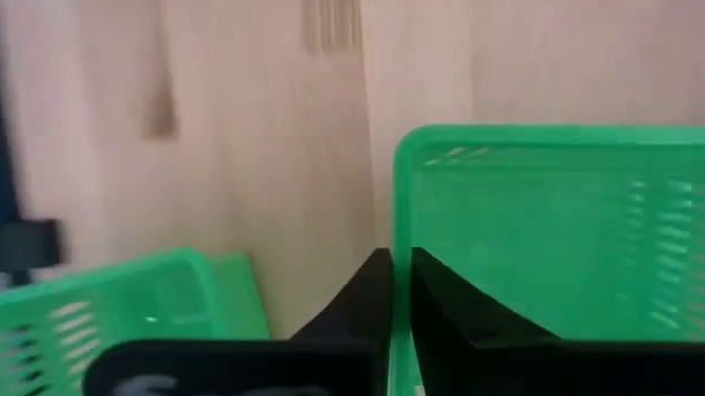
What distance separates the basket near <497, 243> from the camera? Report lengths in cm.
16.1
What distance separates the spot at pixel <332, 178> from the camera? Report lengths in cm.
18.4
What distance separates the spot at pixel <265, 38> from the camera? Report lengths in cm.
18.4
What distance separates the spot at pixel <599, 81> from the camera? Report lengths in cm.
15.9
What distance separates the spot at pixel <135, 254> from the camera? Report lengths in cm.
20.8
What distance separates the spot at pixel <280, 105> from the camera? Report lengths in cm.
18.5
